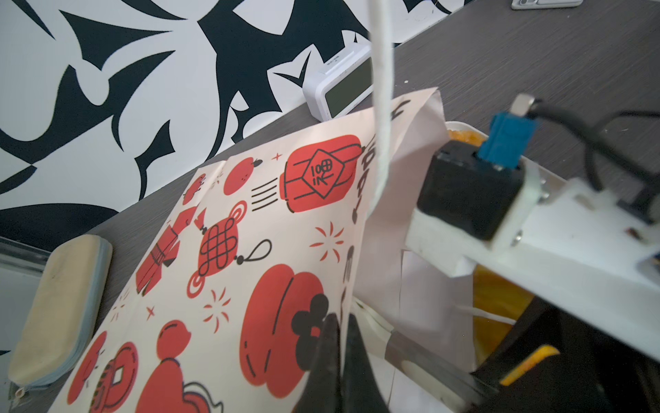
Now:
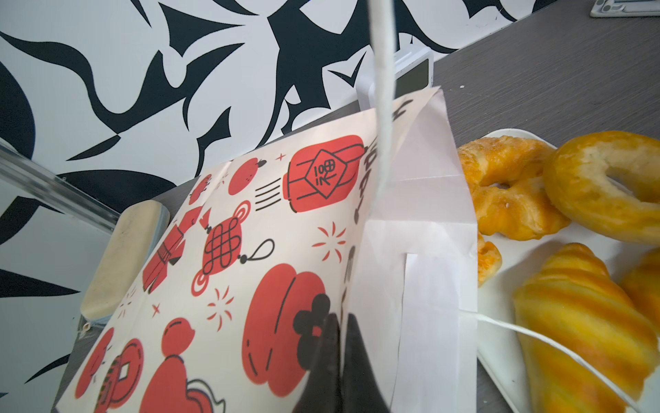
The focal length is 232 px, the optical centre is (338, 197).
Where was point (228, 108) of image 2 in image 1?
[167, 122]
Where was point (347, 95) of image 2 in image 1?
[295, 98]
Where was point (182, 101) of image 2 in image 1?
[109, 119]
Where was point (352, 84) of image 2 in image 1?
[300, 85]
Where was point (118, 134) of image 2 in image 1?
[32, 165]
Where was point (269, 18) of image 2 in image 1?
[200, 22]
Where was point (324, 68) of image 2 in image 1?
[269, 71]
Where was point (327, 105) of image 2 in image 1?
[278, 109]
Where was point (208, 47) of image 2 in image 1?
[131, 57]
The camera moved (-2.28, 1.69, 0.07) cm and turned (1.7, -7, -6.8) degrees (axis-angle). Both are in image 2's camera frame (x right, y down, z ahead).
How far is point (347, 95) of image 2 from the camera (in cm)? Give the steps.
Match in image 1: (295, 98)
Lens distortion: small, but non-square pixels can throw off triangulation
Estimated depth ≈ 51.2 cm
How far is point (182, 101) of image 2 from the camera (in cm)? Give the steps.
Match in image 1: (109, 119)
Lens distortion: small
Without the rotation = (109, 119) rotated by (-1.7, 7, 6.8) degrees = (170, 112)
Parallax in x = 170 − 182 = -12 px
Pixels from centre = 170 − 338 = -168 px
Depth = (focal length × move right − pixels from centre × move ahead) / parallax = (232 × (-2.28) − (-168) × 0.07) / (-12) = (-528.96 − (-11.76)) / (-12) = -517.2 / (-12) = 43.1 cm
